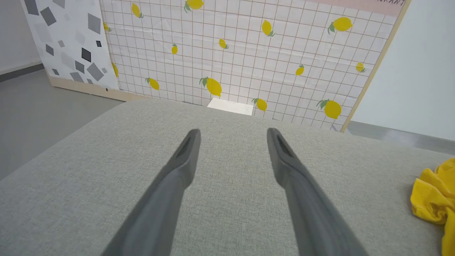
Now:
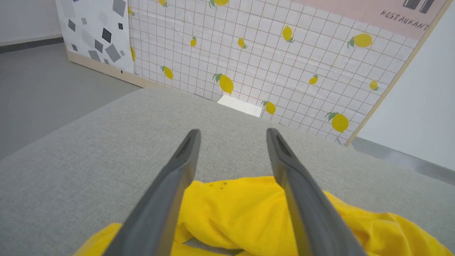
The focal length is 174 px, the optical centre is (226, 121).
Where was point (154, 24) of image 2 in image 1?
[132, 36]
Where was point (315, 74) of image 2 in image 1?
[301, 65]
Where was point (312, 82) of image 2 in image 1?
[299, 73]
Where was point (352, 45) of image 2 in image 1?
[333, 30]
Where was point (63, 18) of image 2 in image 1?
[40, 44]
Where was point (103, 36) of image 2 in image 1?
[82, 56]
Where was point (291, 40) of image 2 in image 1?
[271, 33]
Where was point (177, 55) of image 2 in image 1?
[160, 65]
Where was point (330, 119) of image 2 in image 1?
[322, 107]
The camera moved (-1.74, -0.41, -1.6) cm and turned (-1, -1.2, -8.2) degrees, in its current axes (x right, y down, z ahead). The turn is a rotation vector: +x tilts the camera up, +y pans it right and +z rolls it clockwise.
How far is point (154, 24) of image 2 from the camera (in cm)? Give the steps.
Match in image 1: (132, 36)
Lens distortion: small
With the camera's turn undone = (132, 36) rotated by (1, 1.2, 8.2) degrees = (149, 21)
Shift in x = 149 - 154 = -5 px, too small to triangulate
Estimated depth ≈ 85.4 cm
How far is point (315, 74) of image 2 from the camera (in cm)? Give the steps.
Match in image 1: (301, 65)
Lens distortion: small
With the camera's turn undone = (301, 65) rotated by (1, 1.2, 8.2) degrees = (313, 73)
Shift in x = 313 - 315 = -2 px, too small to triangulate
Estimated depth ≈ 76.1 cm
